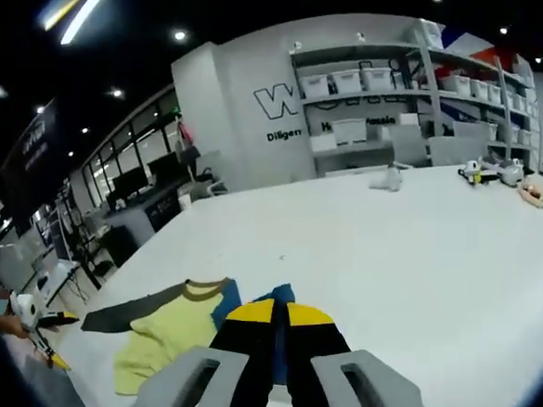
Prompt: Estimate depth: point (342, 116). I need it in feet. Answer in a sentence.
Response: Point (342, 116) has a depth from the camera of 7.3 feet.

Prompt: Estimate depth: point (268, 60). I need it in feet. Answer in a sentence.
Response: Point (268, 60) has a depth from the camera of 6.9 feet.

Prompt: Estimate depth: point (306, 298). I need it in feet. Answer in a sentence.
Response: Point (306, 298) has a depth from the camera of 1.1 feet.

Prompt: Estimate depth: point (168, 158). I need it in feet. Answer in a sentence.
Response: Point (168, 158) has a depth from the camera of 10.2 feet.

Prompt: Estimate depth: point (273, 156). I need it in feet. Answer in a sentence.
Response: Point (273, 156) has a depth from the camera of 8.7 feet.

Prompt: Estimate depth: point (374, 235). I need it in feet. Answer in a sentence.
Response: Point (374, 235) has a depth from the camera of 1.5 feet.

